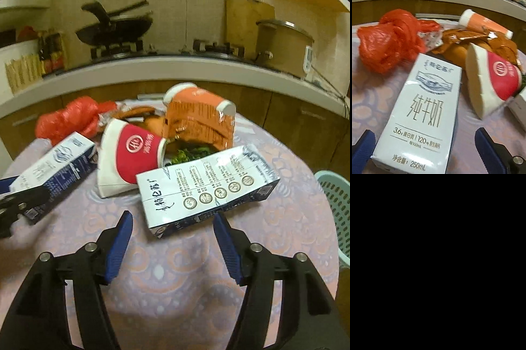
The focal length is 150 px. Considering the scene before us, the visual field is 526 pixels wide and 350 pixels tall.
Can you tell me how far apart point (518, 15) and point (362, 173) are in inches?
25.06

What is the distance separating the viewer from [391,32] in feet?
0.46

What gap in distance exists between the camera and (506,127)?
17.8 centimetres

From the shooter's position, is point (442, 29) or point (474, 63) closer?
point (474, 63)

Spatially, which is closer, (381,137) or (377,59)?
(381,137)

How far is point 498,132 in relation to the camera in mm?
169

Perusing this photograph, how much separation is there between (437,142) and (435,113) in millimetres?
25

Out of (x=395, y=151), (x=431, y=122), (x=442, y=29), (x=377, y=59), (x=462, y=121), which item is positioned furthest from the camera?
(x=442, y=29)

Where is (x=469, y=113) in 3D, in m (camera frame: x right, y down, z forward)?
(0.038, 0.033, 0.177)

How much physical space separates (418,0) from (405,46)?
22.2cm

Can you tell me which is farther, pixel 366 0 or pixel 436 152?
pixel 366 0

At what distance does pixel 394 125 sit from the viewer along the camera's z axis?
0.336 ft

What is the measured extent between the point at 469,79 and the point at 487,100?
0.04m

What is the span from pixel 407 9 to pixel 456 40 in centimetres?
18.9

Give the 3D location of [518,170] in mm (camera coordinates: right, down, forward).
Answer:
(45, 45, 63)

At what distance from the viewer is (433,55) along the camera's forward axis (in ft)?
0.72

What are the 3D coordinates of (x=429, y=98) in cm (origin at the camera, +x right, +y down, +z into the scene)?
(-0.8, 1.0, 12.8)

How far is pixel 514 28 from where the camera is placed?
1.747 feet

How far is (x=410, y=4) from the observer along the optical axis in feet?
1.01

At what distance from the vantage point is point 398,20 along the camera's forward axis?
0.509 feet

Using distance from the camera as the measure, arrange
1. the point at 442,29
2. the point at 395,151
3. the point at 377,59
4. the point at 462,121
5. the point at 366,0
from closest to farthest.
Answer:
the point at 395,151
the point at 377,59
the point at 462,121
the point at 442,29
the point at 366,0

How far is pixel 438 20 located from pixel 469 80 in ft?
0.75

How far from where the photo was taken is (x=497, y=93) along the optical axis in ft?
0.58
